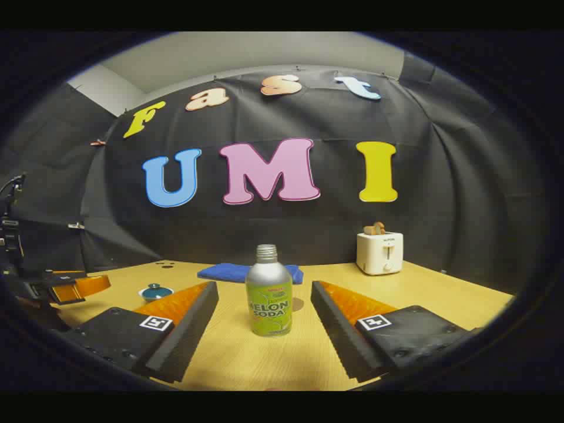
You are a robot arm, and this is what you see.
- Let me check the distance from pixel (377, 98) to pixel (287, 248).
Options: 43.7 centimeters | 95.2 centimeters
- 95.2 centimeters
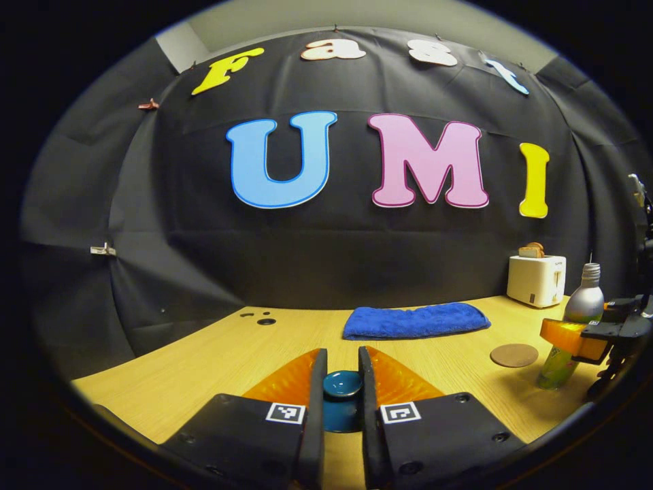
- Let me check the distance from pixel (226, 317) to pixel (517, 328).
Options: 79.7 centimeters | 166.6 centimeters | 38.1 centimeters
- 79.7 centimeters
